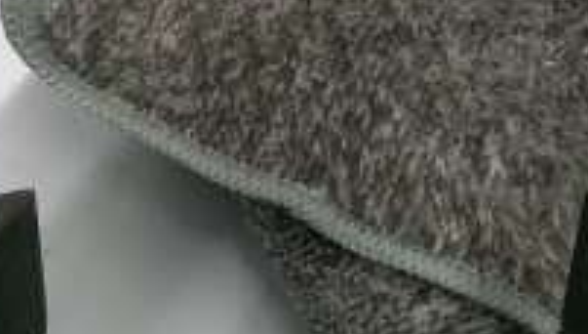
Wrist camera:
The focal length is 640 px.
(1) Identify the one closer to the camera: the spot at (513, 300) or the spot at (487, 71).
Solution: spot at (513, 300)
(2) I'd like to know how much farther the spot at (571, 74) is than the spot at (402, 256) from where the camera is. In centimeters, please. Number only.
Solution: 3.4
(3) depth of the spot at (343, 326)
In centimeters, please. Number only.
Solution: 11.9
(4) What's the camera depth reading for the spot at (507, 209) (centimeters)? Number only.
Solution: 11.8
